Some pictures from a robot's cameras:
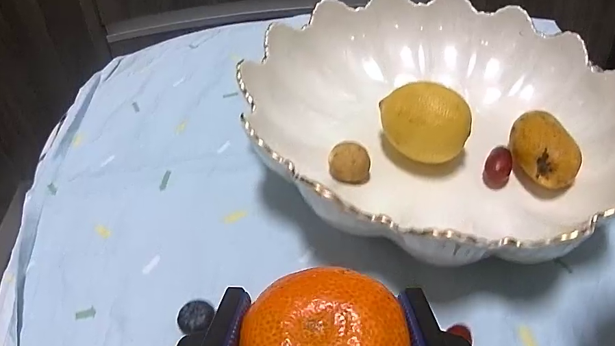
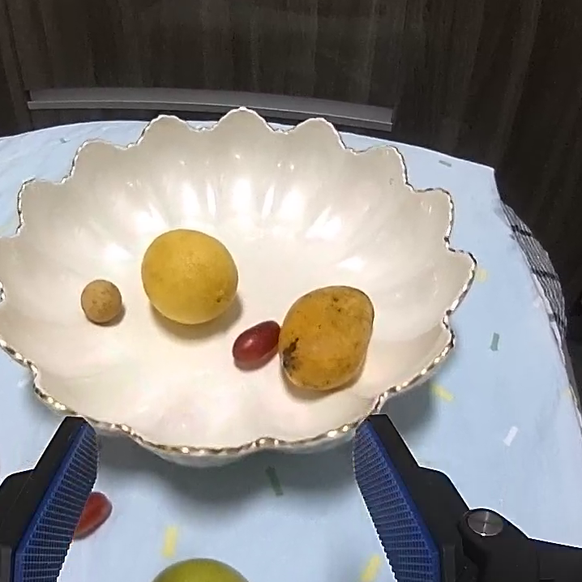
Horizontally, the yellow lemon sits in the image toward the left.
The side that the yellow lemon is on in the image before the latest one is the right.
